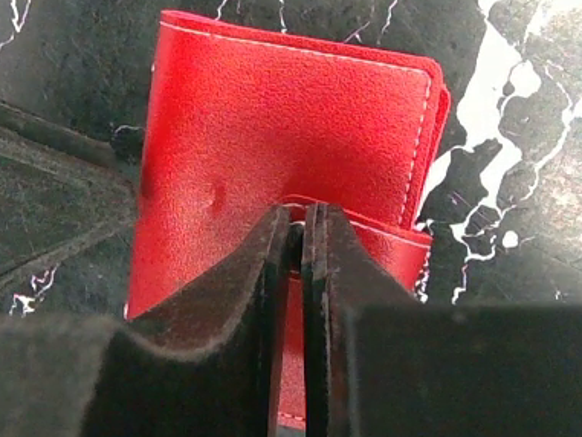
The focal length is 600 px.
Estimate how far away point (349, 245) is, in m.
0.112
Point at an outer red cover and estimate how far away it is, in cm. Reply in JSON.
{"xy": [265, 118], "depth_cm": 14.9}
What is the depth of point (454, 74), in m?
0.154
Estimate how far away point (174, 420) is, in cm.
5.1
